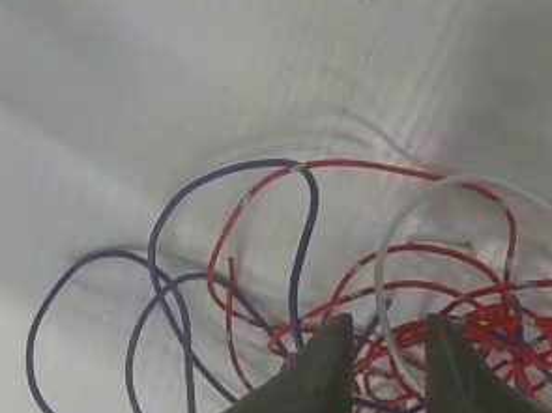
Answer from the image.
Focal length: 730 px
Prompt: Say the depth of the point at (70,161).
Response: Approx. 20.9 cm.

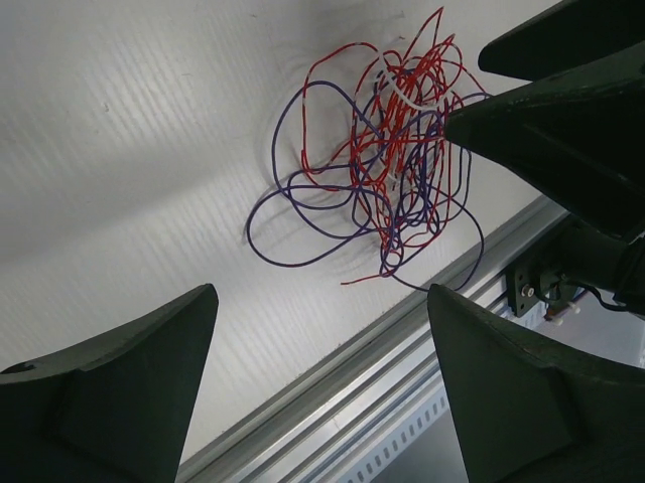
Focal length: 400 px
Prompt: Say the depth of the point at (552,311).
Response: Approx. 48.2 cm.

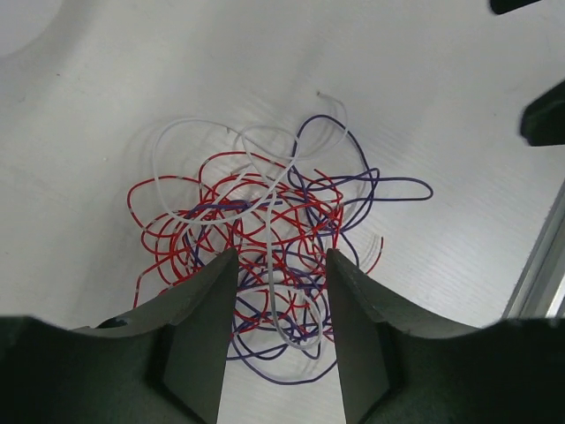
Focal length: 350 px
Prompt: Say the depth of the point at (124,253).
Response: Approx. 20.8 cm.

